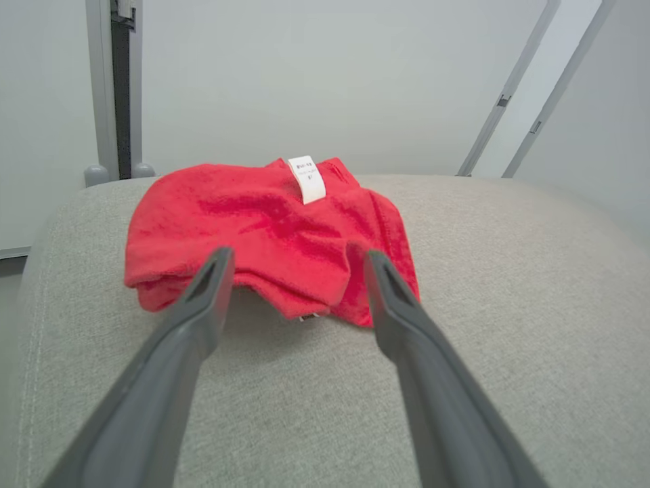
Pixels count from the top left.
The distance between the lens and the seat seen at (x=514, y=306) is 31.6 cm.
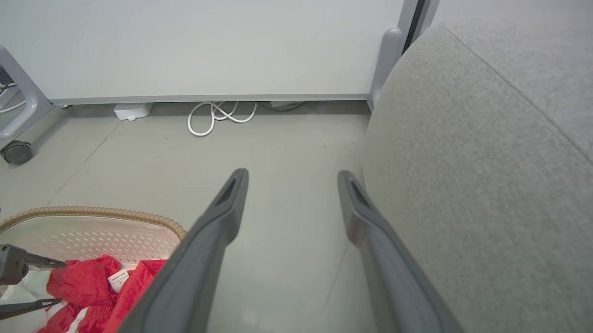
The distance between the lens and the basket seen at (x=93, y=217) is 28.9 cm.
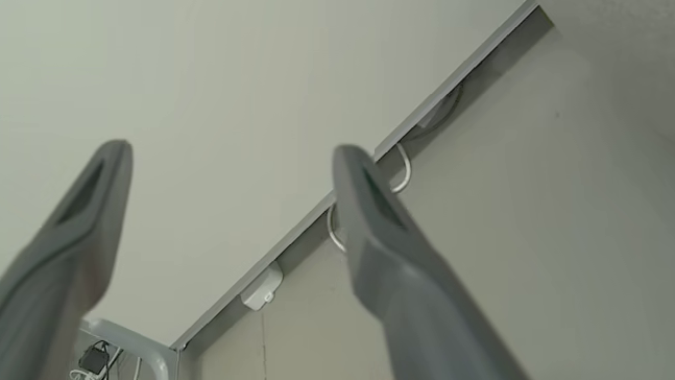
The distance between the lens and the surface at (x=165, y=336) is 101.8 cm.
